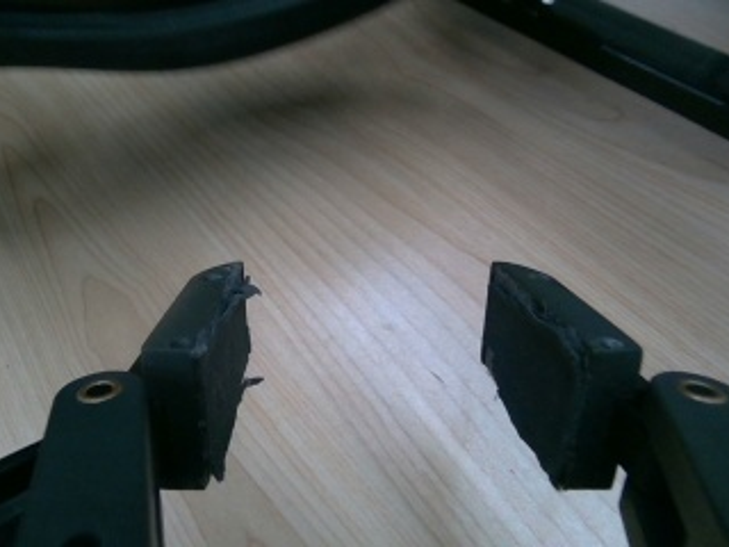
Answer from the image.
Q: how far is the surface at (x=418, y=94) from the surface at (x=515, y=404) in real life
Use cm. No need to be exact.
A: About 19 cm apart.
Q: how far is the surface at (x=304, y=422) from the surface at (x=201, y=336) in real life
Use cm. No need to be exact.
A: About 11 cm apart.
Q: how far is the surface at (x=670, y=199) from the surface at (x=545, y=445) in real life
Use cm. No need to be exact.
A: About 16 cm apart.
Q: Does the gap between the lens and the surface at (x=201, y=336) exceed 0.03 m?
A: yes
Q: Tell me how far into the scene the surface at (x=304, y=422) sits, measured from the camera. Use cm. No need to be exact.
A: 17 cm from the camera.
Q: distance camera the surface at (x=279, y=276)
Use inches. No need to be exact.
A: Estimated at 8 in.
